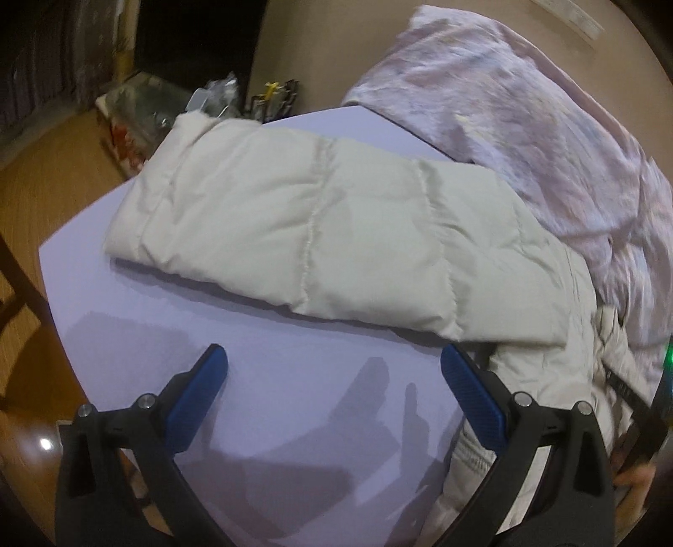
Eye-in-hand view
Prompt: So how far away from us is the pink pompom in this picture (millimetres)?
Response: No pink pompom in this image

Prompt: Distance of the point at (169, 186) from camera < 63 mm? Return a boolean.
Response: False

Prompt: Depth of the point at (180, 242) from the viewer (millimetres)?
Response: Around 115 mm

